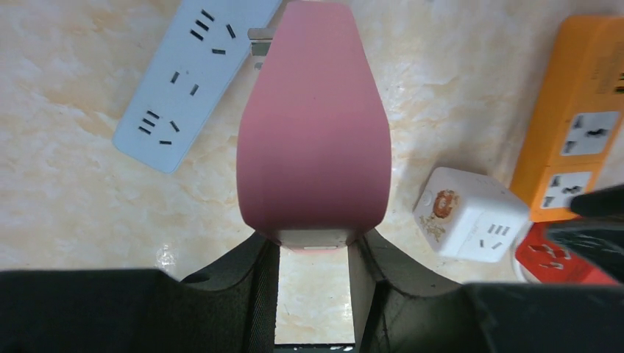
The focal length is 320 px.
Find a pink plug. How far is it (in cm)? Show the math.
Position in the image: (313, 124)
Edge pixels: (240, 125), (388, 125)
Apparent span = 388 − 240 = 148 px
Actual span ≈ 4.0 cm
Distance = focal length × actual span / apparent span = 320 × 4.0 / 148 = 8.6 cm
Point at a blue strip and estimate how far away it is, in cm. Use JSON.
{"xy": [195, 81], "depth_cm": 19.2}
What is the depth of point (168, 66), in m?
0.186
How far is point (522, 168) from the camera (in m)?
0.270
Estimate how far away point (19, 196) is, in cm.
24.5
